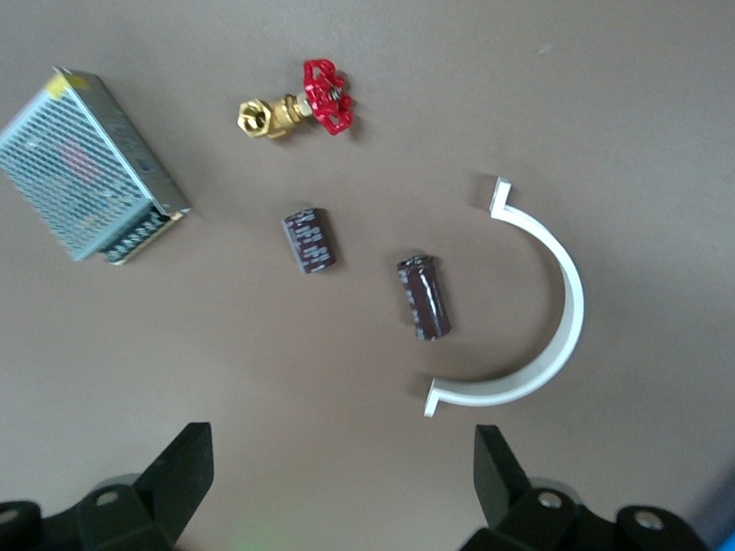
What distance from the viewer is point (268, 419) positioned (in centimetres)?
43.6

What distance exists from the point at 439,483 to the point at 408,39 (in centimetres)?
38.3

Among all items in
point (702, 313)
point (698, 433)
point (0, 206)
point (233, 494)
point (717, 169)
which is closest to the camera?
point (717, 169)

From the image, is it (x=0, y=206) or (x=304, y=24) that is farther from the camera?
(x=0, y=206)

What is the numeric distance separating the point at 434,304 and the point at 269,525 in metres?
0.32

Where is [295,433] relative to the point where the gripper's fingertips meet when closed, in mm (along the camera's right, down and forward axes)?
(-64, 87, 270)

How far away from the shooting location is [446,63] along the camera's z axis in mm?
311

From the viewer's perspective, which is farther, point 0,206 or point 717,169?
point 0,206

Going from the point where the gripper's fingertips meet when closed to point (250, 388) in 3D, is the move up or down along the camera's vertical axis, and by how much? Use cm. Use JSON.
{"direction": "down", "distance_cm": 4.2}

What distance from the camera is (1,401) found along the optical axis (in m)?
0.49

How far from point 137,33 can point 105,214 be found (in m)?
0.14

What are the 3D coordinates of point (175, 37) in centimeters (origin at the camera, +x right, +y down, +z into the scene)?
(-15.0, -18.6, 33.7)

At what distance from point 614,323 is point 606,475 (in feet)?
0.48

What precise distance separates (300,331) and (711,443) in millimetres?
357

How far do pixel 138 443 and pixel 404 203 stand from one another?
1.266 feet

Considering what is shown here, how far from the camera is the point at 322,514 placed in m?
0.46

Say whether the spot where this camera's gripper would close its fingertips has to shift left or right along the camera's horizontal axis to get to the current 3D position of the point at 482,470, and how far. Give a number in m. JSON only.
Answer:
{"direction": "right", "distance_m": 0.045}

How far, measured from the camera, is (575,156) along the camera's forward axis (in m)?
0.32

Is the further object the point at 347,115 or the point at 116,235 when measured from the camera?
the point at 116,235

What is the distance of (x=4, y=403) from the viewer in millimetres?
491

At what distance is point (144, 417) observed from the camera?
1.519 ft

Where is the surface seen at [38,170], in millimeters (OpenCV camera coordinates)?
(-270, -89, 358)

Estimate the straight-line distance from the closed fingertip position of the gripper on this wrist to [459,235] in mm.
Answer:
222

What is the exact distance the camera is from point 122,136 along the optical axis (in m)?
0.35

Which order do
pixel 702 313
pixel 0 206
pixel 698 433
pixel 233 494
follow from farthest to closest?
pixel 233 494 → pixel 0 206 → pixel 698 433 → pixel 702 313

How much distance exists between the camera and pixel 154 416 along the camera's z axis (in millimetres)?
460

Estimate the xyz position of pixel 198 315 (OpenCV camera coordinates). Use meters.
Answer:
(-0.161, 0.032, 0.412)
